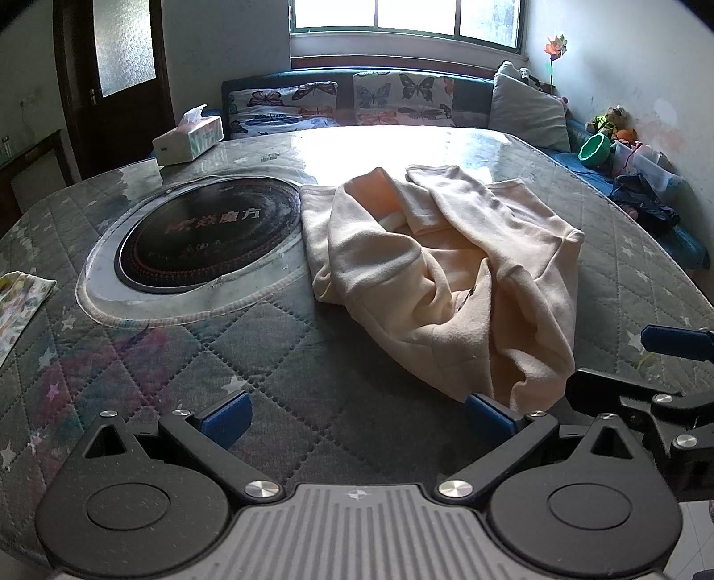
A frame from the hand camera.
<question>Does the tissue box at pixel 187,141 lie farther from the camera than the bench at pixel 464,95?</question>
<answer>no</answer>
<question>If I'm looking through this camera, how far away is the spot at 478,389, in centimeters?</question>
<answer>16.2</answer>
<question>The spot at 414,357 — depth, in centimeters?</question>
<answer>17.9</answer>
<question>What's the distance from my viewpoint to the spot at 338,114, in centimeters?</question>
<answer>163.4</answer>
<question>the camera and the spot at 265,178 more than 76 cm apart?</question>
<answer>no</answer>
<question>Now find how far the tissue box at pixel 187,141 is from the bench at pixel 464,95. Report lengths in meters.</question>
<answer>1.880</answer>
